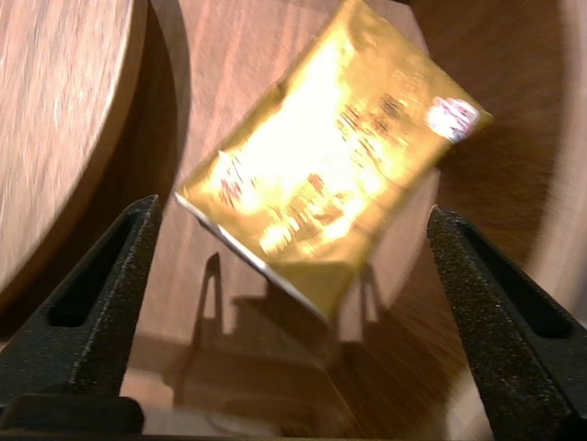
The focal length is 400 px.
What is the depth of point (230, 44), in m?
0.252
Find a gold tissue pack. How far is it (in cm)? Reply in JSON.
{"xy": [300, 188], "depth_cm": 18.2}
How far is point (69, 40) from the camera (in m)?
0.148
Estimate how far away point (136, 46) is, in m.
0.155
